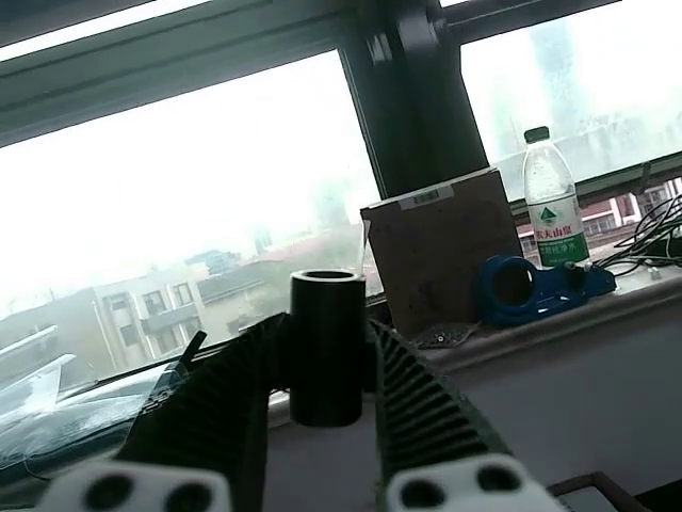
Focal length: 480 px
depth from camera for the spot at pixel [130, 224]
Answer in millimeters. approximately 881 mm
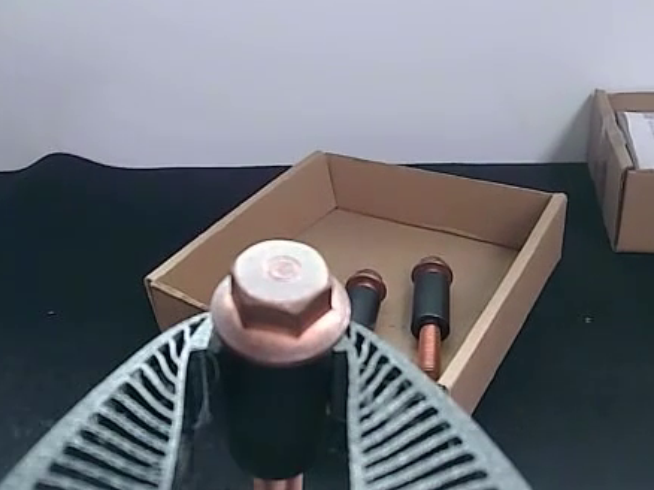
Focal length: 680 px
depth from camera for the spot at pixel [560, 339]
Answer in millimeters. approximately 323 mm
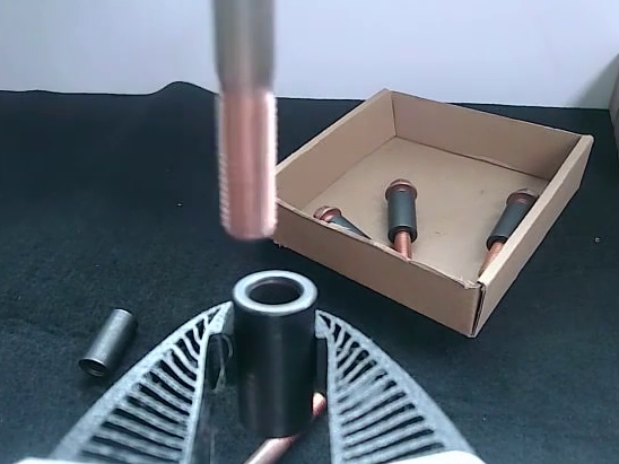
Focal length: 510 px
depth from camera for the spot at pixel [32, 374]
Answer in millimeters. approximately 302 mm
